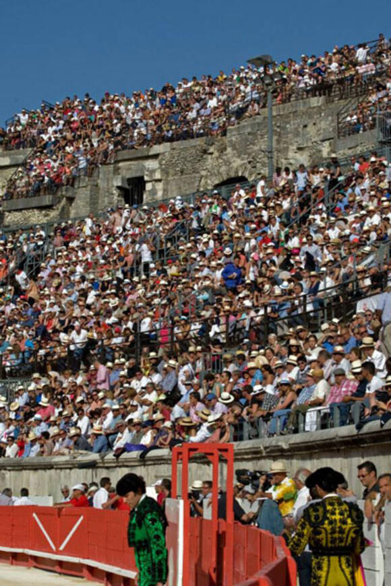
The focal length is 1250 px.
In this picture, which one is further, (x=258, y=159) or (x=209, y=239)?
(x=258, y=159)

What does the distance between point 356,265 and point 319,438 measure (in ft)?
21.6

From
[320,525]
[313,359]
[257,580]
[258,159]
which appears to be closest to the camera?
[257,580]

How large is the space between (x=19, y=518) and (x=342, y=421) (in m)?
7.92

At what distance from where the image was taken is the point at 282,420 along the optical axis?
17000mm

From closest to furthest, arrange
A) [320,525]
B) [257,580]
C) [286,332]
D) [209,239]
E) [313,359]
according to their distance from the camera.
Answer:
[257,580] → [320,525] → [313,359] → [286,332] → [209,239]

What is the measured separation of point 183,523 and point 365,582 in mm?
2575

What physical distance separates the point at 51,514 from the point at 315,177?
1217 cm

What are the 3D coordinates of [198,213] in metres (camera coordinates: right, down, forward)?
(0.08, -2.11, 32.91)

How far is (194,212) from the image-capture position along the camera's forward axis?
33188 mm

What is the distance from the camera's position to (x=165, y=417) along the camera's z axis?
2111cm

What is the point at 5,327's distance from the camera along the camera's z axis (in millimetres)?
33250

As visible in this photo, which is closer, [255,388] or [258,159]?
[255,388]

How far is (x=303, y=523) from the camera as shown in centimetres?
880

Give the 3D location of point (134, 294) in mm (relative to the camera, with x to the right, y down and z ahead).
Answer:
(-1427, 24, 29172)

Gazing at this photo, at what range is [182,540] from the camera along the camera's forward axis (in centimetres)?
1098

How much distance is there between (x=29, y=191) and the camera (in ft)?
149

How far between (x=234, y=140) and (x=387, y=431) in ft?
92.2

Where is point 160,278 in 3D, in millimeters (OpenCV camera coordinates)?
(-815, -340, 29281)

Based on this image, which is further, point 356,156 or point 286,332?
point 356,156

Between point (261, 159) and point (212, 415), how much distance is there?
2119cm

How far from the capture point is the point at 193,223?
107ft

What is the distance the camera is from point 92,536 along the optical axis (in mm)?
18156
